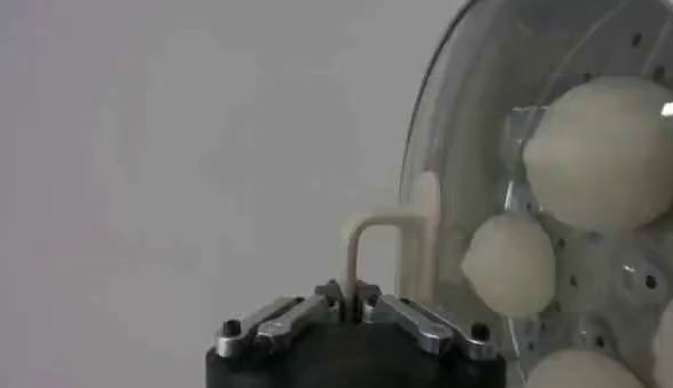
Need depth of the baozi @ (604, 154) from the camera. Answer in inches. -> 6.6 inches.
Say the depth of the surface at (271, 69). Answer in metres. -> 0.445 metres.
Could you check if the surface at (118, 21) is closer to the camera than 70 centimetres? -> Yes.
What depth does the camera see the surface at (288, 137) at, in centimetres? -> 45.7 centimetres.
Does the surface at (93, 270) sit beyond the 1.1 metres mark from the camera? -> No.
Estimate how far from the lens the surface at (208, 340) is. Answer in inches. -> 18.9 inches.
